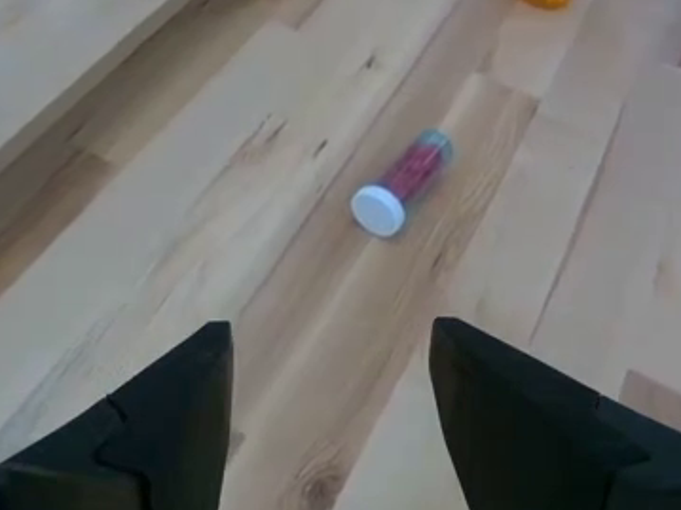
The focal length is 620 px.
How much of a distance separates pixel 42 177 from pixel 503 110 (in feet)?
0.87

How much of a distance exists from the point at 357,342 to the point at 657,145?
223mm

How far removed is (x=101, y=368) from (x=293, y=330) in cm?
8.6

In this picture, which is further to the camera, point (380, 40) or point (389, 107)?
point (380, 40)

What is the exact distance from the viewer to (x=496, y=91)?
38.2cm

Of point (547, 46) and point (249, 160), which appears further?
point (547, 46)

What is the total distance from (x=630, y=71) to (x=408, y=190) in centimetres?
19.5

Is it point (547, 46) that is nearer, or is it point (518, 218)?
point (518, 218)

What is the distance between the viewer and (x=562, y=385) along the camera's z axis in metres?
0.08

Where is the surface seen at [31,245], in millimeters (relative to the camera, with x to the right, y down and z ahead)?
(-151, -5, 286)

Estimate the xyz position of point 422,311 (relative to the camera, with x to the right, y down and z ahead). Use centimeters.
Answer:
(3.7, 2.7, 29.6)

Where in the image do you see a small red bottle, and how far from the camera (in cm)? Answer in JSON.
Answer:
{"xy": [403, 184], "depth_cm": 31.2}

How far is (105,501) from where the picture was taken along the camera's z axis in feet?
0.16

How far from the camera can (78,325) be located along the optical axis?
0.879 ft

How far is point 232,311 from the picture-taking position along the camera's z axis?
0.928ft

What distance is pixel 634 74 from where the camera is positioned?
0.41 m

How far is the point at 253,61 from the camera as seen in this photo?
37.2 centimetres

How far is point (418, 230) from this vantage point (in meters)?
0.32
